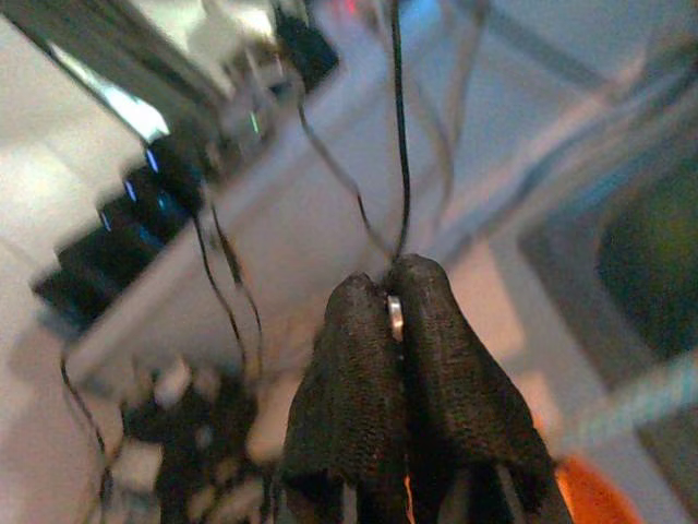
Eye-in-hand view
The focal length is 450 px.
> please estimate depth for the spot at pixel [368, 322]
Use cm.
roughly 7.5 cm
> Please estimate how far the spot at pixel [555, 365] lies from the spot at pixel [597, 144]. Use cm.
roughly 25.7 cm
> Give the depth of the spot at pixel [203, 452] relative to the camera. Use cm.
roughly 54.7 cm
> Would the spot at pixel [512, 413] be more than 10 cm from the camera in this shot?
nope
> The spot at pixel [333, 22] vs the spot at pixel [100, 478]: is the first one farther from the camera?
nope
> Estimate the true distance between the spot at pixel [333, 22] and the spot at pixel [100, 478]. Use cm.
roughly 63.3 cm
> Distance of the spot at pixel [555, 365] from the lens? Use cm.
roughly 32.3 cm
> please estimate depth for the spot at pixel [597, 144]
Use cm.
roughly 45.3 cm
